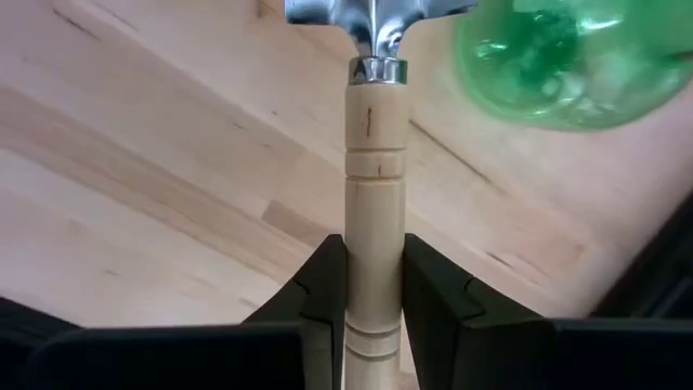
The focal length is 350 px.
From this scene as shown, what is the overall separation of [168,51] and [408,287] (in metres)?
0.142

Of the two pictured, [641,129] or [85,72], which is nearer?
[85,72]

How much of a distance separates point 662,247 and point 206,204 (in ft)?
0.934

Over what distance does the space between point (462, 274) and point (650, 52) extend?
0.200 metres

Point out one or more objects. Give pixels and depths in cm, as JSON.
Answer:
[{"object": "pale wooden-handled metal trowel", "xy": [373, 172], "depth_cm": 9.0}, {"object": "pale wooden handle", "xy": [375, 206], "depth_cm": 9.0}]

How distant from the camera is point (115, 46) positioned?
0.488 feet

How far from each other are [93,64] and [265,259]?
4.66 inches

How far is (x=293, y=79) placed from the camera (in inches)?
6.50

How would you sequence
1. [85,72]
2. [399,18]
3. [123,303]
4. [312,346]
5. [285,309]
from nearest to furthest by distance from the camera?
1. [312,346]
2. [285,309]
3. [399,18]
4. [85,72]
5. [123,303]

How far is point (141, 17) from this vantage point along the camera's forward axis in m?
0.147

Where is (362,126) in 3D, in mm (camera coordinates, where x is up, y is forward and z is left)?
(17, 89, -4)

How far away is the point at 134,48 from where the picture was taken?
5.92 inches

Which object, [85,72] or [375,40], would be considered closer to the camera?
[375,40]

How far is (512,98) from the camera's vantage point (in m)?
0.185

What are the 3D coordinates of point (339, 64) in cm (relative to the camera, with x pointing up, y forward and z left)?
(6.1, 16.7, 0.3)

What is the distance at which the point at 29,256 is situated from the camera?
0.168m

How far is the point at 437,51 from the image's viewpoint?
0.566 feet

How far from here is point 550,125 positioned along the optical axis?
19.5 centimetres
